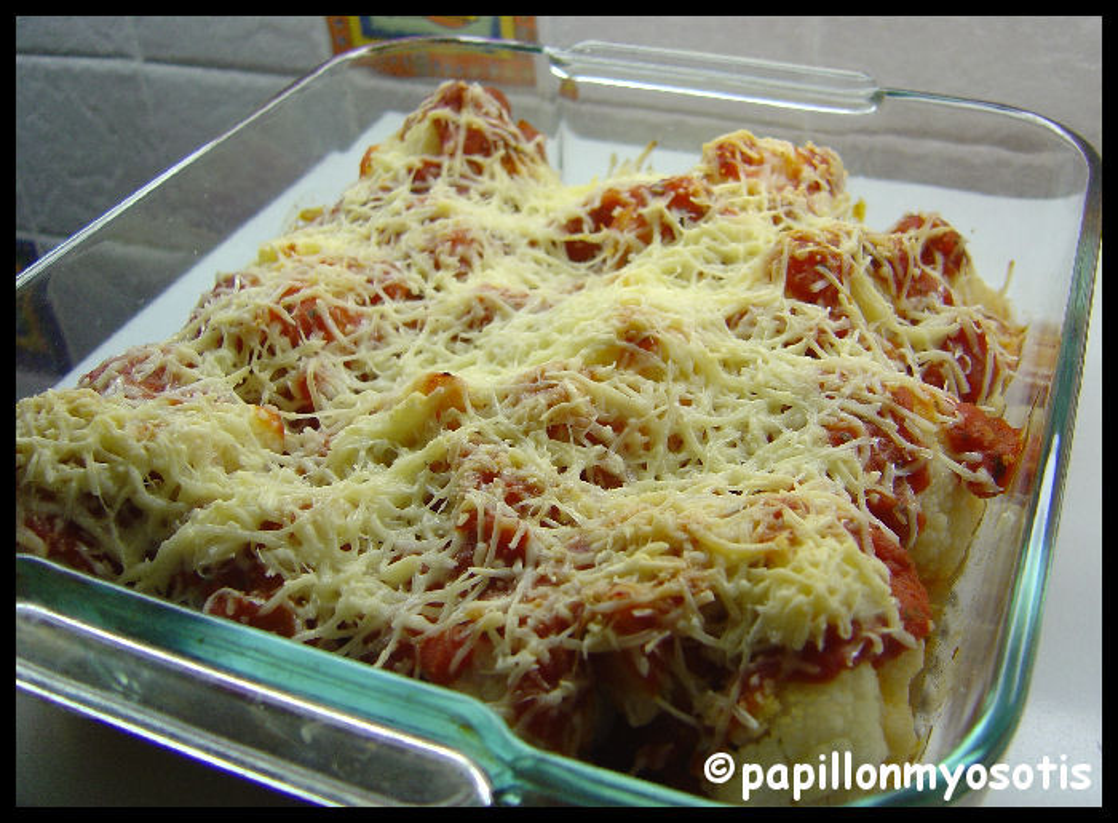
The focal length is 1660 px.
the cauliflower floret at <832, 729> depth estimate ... 27.8 cm.
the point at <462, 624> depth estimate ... 29.1 cm.
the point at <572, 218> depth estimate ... 40.8 cm.
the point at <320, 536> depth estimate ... 30.7 cm.
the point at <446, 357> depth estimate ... 36.3 cm.
